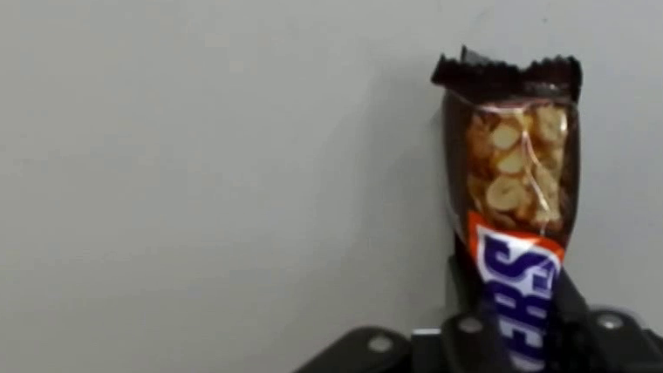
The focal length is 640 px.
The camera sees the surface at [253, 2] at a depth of 0.15 m.
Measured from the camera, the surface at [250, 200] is 0.17 m away.
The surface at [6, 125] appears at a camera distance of 0.16 m.
